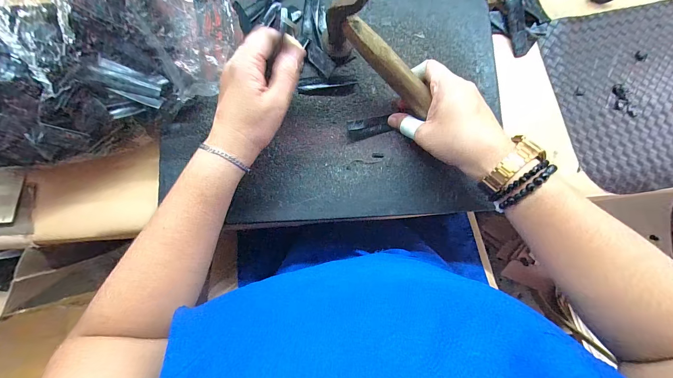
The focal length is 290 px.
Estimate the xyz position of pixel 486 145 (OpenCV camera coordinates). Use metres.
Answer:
(0.134, -0.039, 0.262)

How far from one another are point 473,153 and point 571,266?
0.119 metres

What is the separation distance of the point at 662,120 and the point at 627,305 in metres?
0.306

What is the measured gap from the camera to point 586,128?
0.369 m

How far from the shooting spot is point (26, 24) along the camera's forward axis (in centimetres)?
24.7

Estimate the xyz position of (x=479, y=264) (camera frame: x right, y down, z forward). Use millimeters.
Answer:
(229, 121, 467)

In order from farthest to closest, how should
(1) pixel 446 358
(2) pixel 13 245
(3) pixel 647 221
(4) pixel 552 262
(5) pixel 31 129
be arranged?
(3) pixel 647 221
(2) pixel 13 245
(5) pixel 31 129
(4) pixel 552 262
(1) pixel 446 358

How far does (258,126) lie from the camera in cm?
26.8

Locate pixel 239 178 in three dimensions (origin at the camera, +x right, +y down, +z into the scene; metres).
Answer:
(-0.095, -0.010, 0.286)

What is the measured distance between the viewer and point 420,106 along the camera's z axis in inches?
11.89

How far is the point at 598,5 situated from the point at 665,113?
0.541ft

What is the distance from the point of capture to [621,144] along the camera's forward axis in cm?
36.7

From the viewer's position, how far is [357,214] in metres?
0.337

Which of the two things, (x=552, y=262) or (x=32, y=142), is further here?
(x=32, y=142)

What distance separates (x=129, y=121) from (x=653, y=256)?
1.595ft

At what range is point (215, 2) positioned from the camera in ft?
1.133

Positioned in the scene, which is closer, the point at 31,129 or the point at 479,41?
the point at 31,129

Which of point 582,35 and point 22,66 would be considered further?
point 582,35

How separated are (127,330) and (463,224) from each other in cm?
46.7

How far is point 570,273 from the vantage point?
23.9 centimetres

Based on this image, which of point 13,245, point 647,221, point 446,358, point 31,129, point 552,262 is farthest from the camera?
point 647,221

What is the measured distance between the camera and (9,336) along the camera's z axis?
57.4 cm

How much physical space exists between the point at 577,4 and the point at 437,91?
29.0cm
